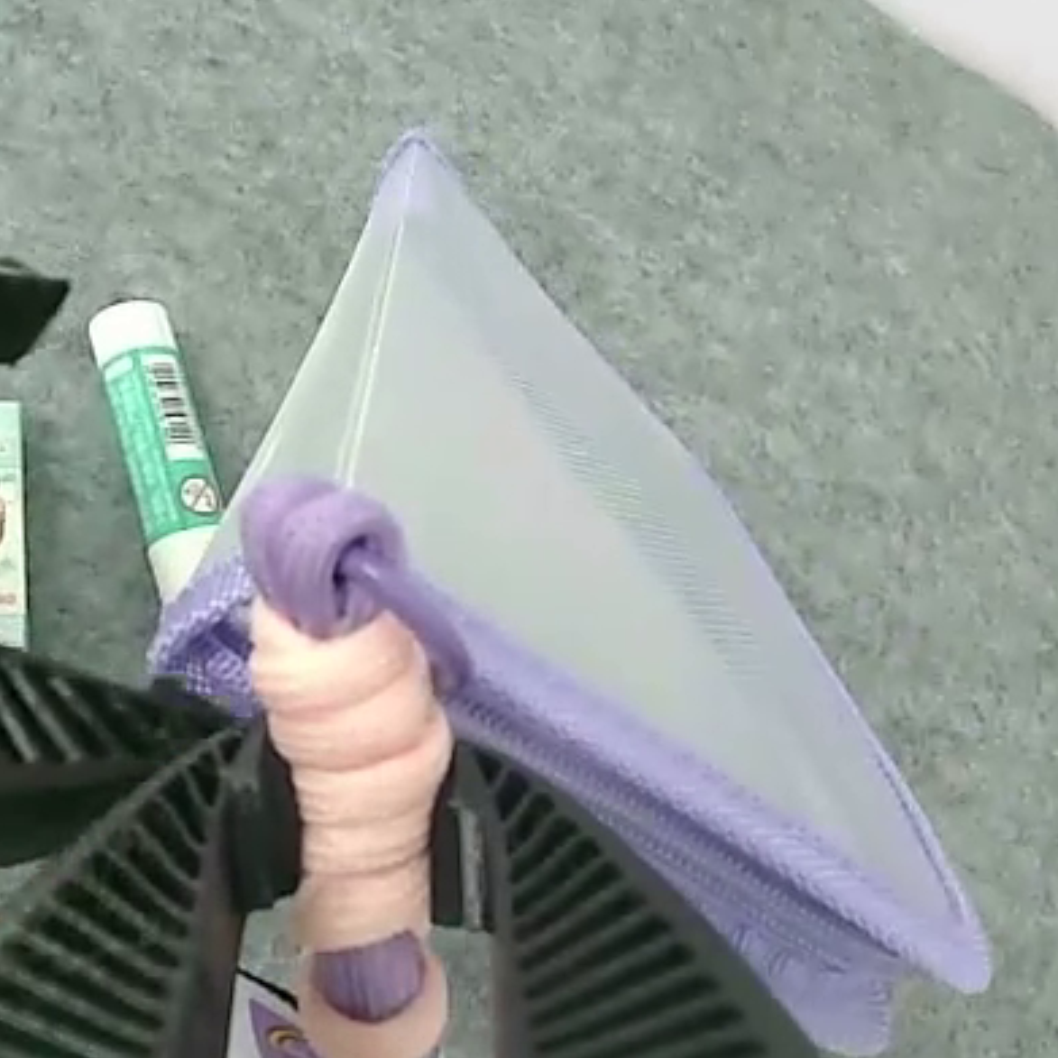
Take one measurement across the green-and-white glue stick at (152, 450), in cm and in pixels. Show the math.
Actual size: about 2.0 cm
Endpoints: (123, 458), (204, 436)
Apparent size = sqrt((204 - 123)^2 + (458 - 436)^2) = 84 px
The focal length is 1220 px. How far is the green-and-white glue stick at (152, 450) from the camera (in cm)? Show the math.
Depth = focal length * actual size / apparent size = 1220 * 2.0 / 84 = 29.0 cm
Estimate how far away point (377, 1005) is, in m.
0.12
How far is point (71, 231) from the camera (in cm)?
31.7
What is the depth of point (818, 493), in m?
0.37
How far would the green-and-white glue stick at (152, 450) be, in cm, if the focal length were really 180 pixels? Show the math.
Depth = focal length * actual size / apparent size = 180 * 2.0 / 84 = 4.3 cm
